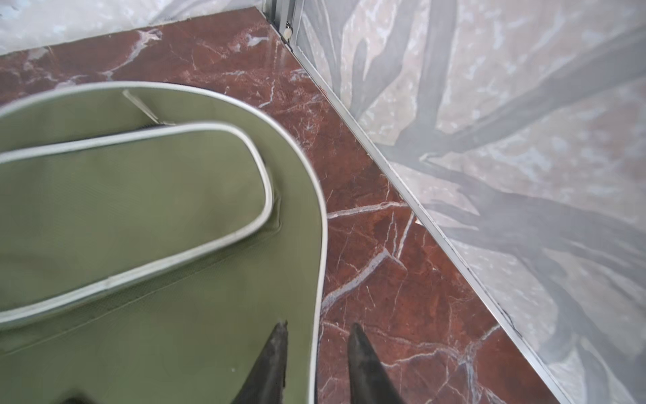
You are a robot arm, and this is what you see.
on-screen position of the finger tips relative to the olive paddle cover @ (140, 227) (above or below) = Below.
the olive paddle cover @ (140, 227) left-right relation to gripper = Left.
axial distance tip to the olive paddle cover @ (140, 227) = 4.9 cm.
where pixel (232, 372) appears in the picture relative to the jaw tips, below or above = Below.
